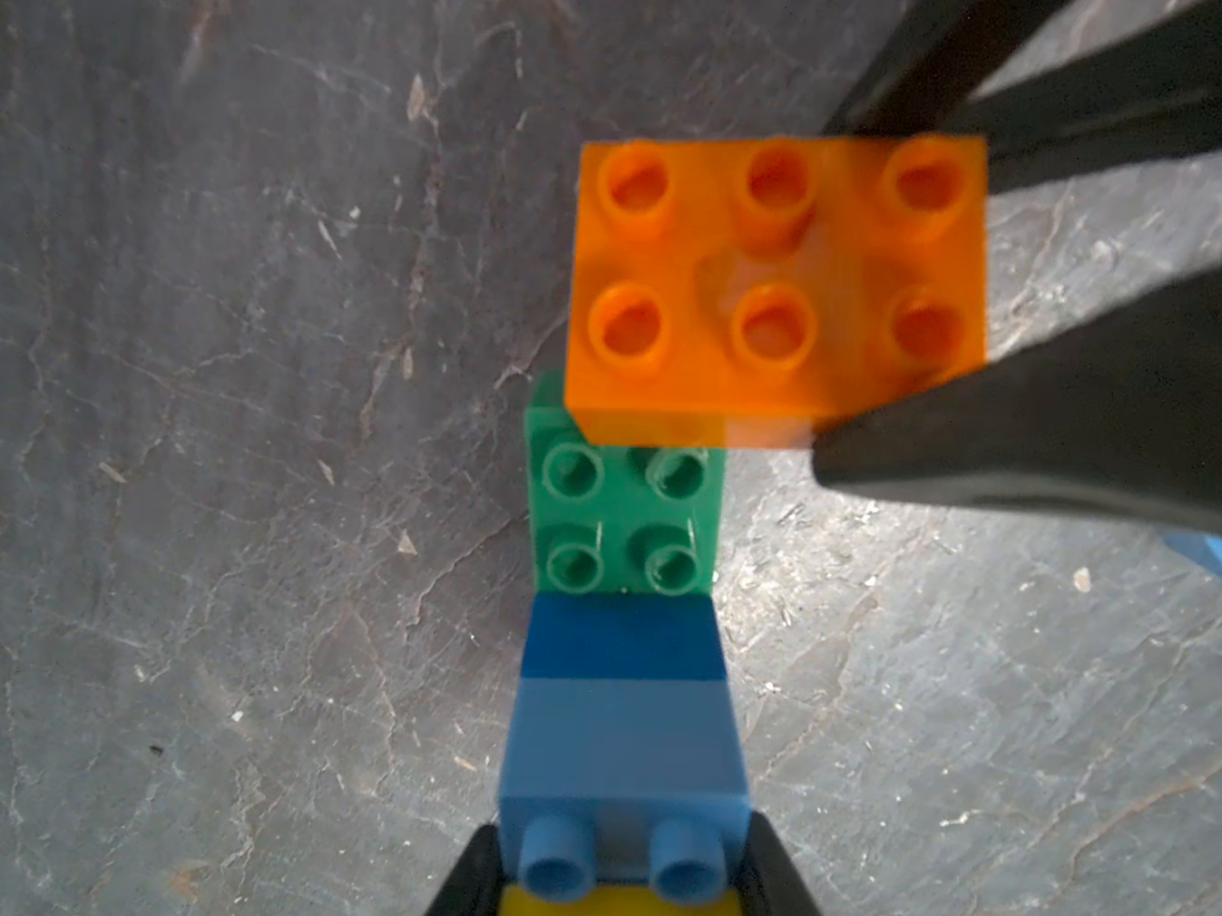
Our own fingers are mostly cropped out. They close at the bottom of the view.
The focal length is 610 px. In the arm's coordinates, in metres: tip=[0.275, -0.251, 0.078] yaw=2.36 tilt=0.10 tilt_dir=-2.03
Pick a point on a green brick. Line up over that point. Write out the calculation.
Green brick: pixel (627, 521)
Going straight down, the gripper lands at: (621, 630)
Error right in the image ≈ 0.002 m
Error up in the image ≈ 0.046 m
Image right, in the arm's axes = (cos(yaw), sin(yaw)) = (cos(2.36), sin(2.36)) = (-0.710, 0.704)
Image up, in the arm's axes = (-sin(yaw), cos(yaw)) = (-0.704, -0.710)
Move = error right * image right + error up * image up = 0.002 * (-0.710, 0.704) + 0.046 * (-0.704, -0.710) = (-0.034, -0.031) m
New position = tip + move = (0.275, -0.251) + (-0.034, -0.031) = (0.241, -0.282) m
Distance to move = sqrt((-0.034)^2 + (-0.031)^2) = 0.046 m
Lined up before the move (within 0.02 m)? 0.046 >= 0.02, so no
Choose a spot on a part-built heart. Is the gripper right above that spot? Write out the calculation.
Part-built heart: pixel (619, 739)
Going straight down, the gripper lands at: (621, 630)
Error right in the image ≈ 0.002 m
Error up in the image ≈ 0.027 m (as if seen from straight overhead; perspective puts the point's pixel below the landing spot)
Image right, in the arm's axes = (cos(yaw), sin(yaw)) = (cos(2.36), sin(2.36)) = (-0.710, 0.704)
Image up, in the arm's axes = (-sin(yaw), cos(yaw)) = (-0.704, -0.710)
Move = error right * image right + error up * image up = 0.002 * (-0.710, 0.704) + 0.027 * (-0.704, -0.710) = (-0.020, -0.018) m
New position = tip + move = (0.275, -0.251) + (-0.020, -0.018) = (0.255, -0.269) m
Distance to move = sqrt((-0.020)^2 + (-0.018)^2) = 0.027 m
Lined up (within 0.02 m)? 0.027 >= 0.02, so no
